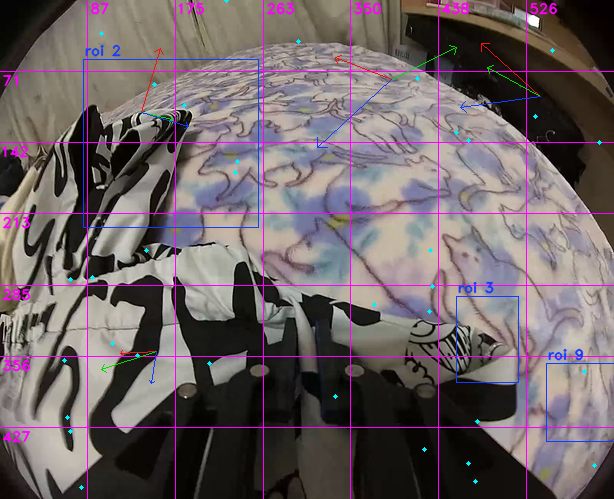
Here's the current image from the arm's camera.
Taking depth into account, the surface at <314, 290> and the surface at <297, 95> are 30.2 centimetres apart.
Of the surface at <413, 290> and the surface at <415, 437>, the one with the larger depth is the surface at <413, 290>.
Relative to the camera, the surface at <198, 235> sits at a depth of 15.9 centimetres.
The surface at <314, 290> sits 13.0 centimetres from the camera.
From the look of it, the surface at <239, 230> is 15.7 centimetres from the camera.
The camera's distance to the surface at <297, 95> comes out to 27.9 centimetres.
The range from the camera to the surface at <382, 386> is 6.6 centimetres.
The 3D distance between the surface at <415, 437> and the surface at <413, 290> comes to 8.4 centimetres.
